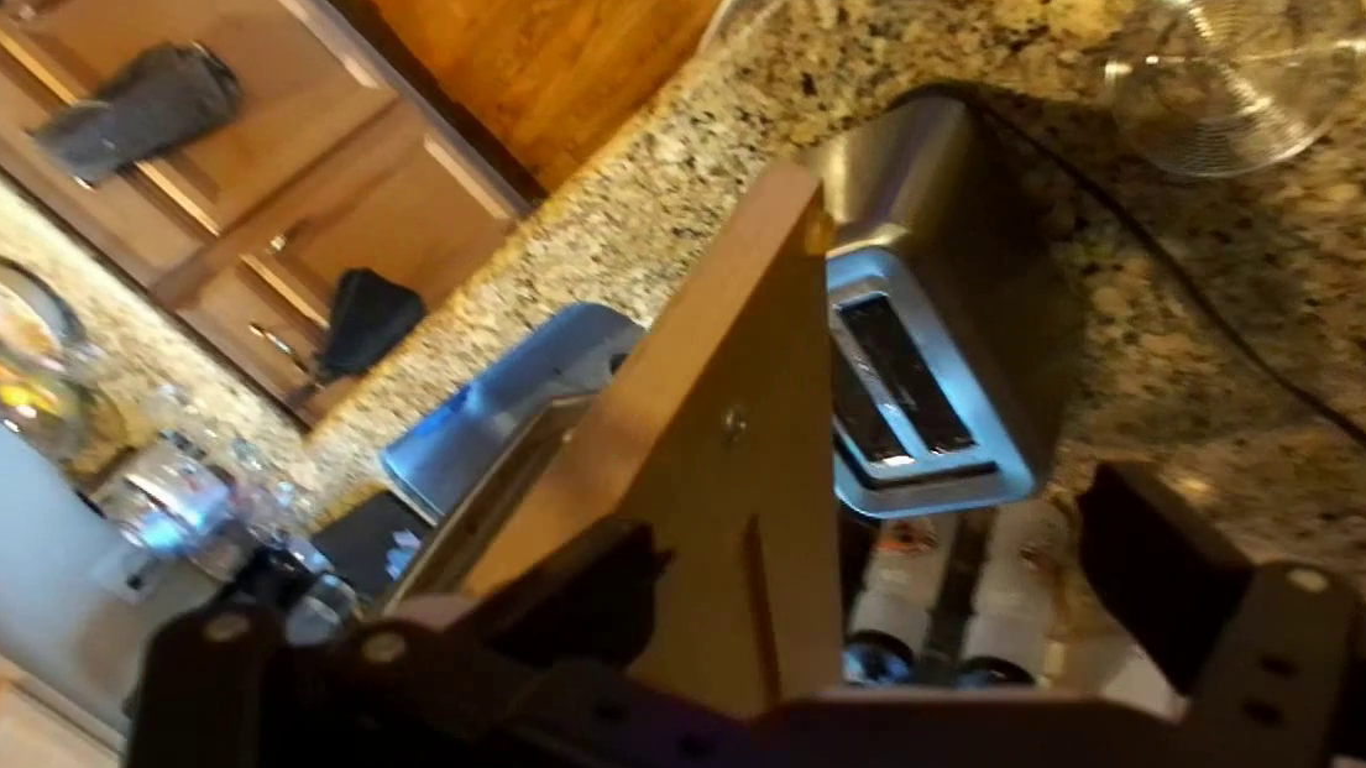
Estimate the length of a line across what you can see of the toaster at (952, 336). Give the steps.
Physical span ≈ 32.7 cm
Edges: (929, 92), (969, 507)
Apparent span = √((969 - 929)² + (507 - 92)²) = 417 px
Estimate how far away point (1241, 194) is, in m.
0.675
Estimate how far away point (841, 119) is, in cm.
75.6
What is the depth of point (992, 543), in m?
0.959
